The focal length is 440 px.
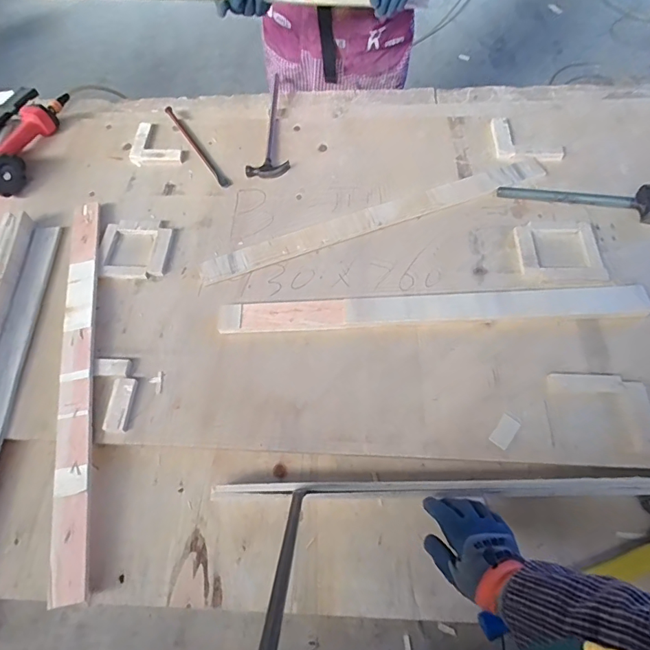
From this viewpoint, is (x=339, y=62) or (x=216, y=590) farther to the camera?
(x=339, y=62)

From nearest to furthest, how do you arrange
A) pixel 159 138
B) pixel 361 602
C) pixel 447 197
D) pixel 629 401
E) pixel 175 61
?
pixel 361 602, pixel 629 401, pixel 447 197, pixel 159 138, pixel 175 61

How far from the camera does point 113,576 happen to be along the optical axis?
66.1 centimetres

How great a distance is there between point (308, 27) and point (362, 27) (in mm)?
127

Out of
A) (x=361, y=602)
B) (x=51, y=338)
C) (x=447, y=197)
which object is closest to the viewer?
(x=361, y=602)

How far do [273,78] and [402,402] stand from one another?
95.0 cm

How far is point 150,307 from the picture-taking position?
33.27 inches

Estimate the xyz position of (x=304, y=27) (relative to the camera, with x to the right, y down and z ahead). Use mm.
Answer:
(-50, -697, 1040)

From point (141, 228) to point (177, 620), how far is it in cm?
71.2

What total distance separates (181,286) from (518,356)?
0.633 meters

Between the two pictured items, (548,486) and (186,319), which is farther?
(186,319)

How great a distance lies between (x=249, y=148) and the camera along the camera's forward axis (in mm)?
1037

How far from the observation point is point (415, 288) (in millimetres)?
851

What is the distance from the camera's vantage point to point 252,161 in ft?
3.318

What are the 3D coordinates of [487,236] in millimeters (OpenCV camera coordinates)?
(325, -177, 894)

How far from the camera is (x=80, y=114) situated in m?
1.107

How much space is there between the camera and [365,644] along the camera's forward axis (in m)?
0.631

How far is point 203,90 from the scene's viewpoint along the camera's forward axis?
7.701 ft

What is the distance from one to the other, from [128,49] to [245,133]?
5.615 feet

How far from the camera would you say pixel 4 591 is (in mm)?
644

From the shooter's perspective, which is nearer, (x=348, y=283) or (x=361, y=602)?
(x=361, y=602)

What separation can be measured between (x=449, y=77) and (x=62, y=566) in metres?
2.567

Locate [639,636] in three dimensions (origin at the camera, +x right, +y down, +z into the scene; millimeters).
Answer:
(259, 257, 371)
